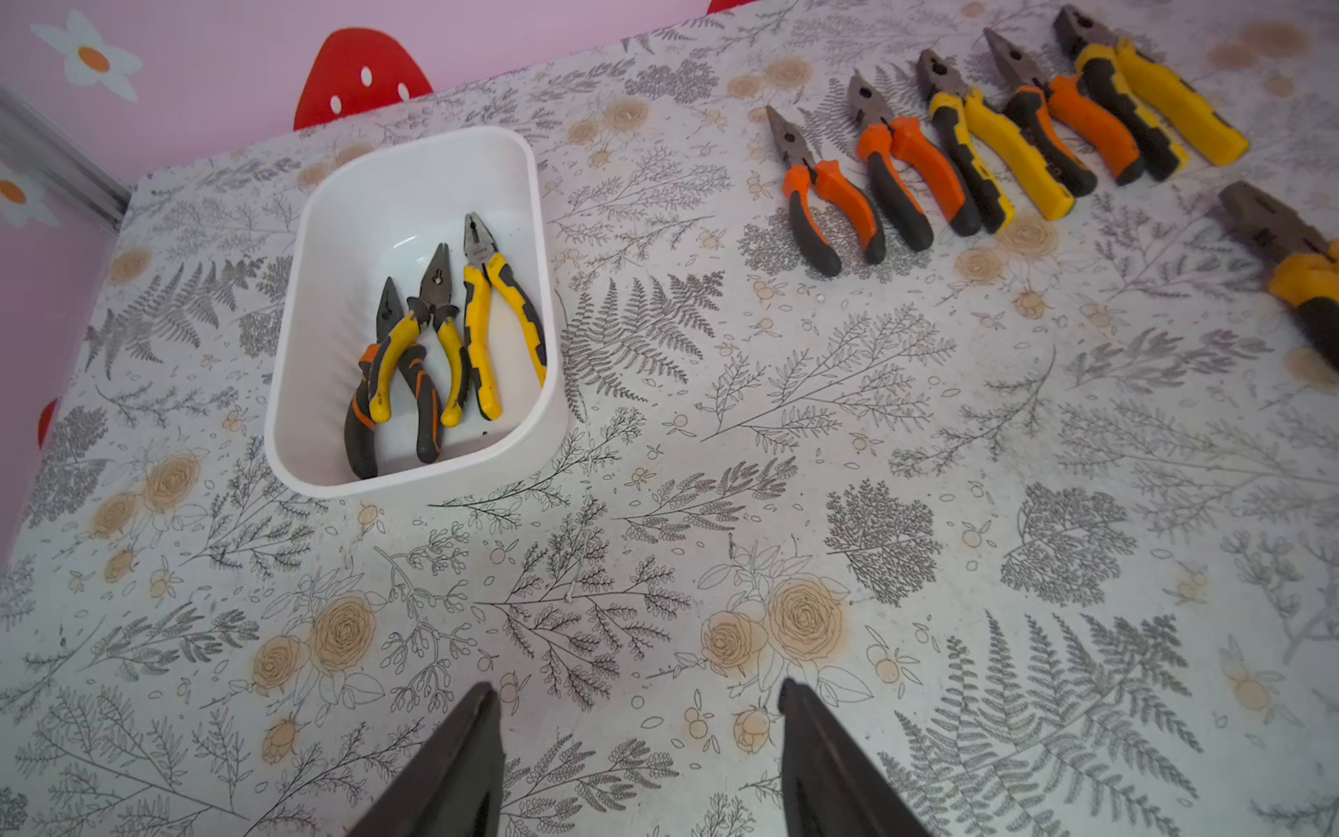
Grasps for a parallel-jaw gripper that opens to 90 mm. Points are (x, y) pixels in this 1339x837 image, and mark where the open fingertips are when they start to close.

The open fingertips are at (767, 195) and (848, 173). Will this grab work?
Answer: Yes

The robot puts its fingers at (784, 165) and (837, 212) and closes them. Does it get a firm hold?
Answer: No

